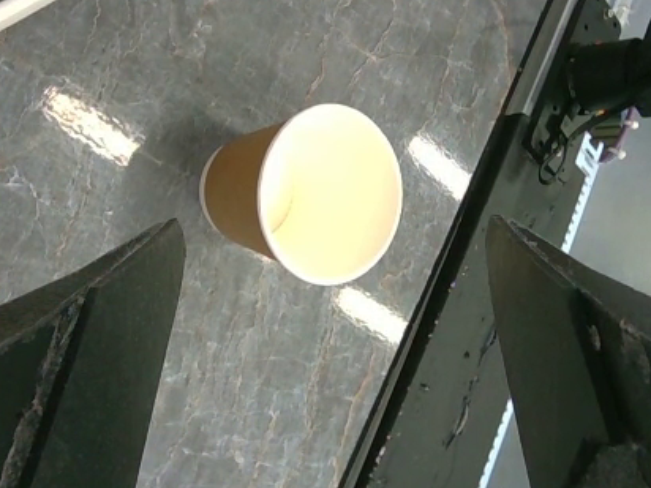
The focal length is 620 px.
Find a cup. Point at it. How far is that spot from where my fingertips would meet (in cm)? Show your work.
Where the fingertips would meet: at (332, 232), depth ≈ 14.9 cm
Cup: at (304, 191), depth ≈ 38.3 cm
Forward = object depth - fingertip depth = 38.3 - 14.9 = 23.4 cm
Right of the fingertips ≈ -2.0 cm
Down from the fingertips ≈ 0.4 cm
Straight-line distance = √(forward² + right² + down²) = √(23.4² + (-2.0)² + 0.4²) = 23.5 cm
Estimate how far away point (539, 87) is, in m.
0.564
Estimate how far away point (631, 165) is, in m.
0.668
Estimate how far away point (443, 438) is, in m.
0.478
